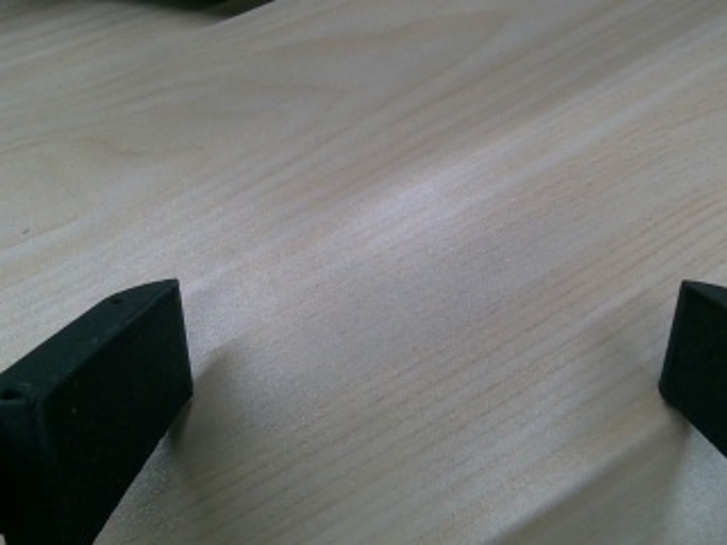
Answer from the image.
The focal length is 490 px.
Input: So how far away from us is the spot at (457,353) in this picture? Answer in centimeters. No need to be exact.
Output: The distance between the lens and the spot at (457,353) is 13 cm.
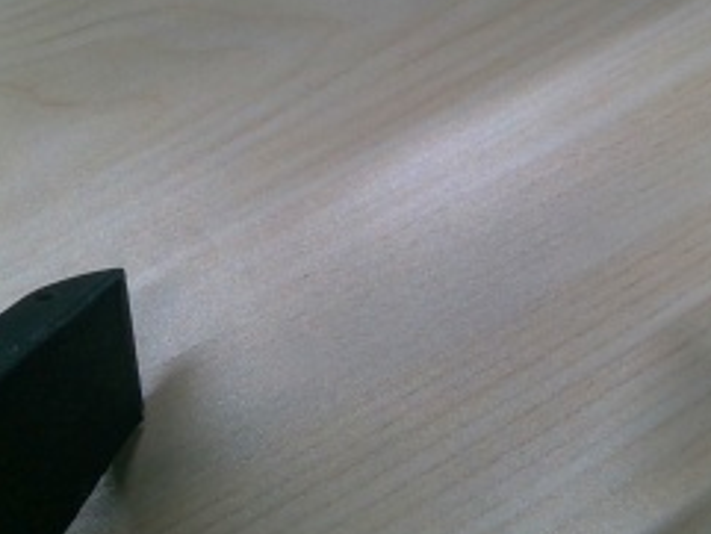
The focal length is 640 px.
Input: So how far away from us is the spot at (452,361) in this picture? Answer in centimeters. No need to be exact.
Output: The distance between the lens and the spot at (452,361) is 13 cm.
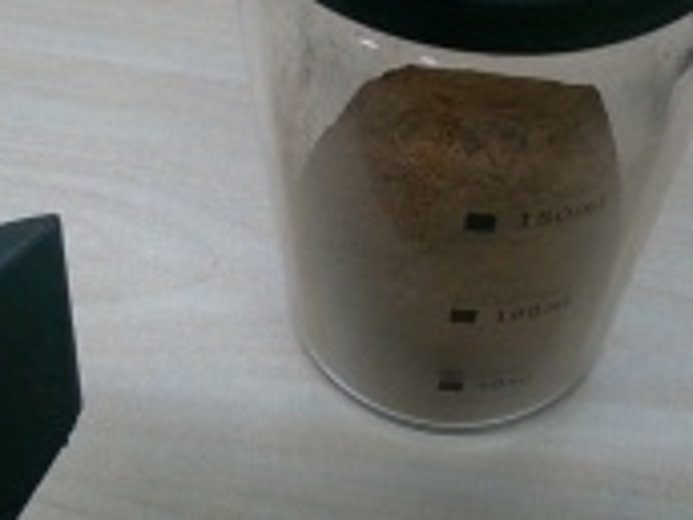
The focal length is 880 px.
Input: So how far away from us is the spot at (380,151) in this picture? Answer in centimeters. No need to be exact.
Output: The distance between the lens and the spot at (380,151) is 9 cm.
